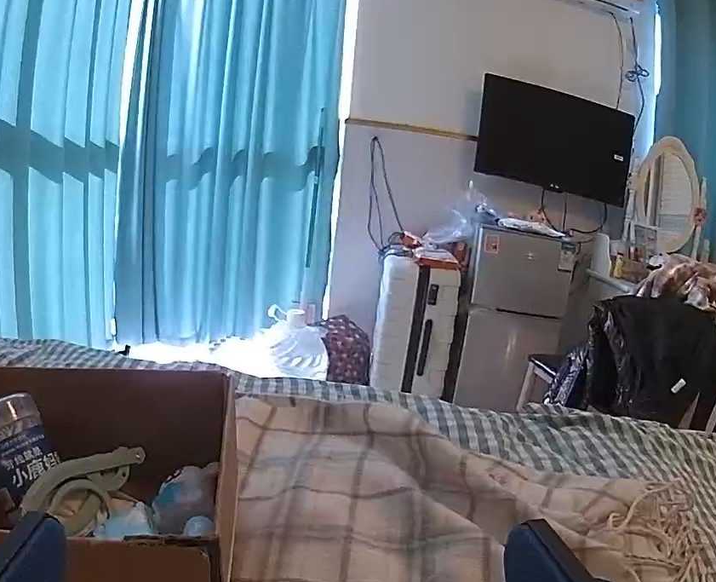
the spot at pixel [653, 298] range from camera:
123.4 centimeters
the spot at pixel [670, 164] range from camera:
207.1 centimeters
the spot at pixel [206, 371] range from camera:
38.2 centimeters
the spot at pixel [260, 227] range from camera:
232.2 centimeters
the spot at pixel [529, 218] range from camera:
215.0 centimeters
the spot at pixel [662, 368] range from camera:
112.5 centimeters
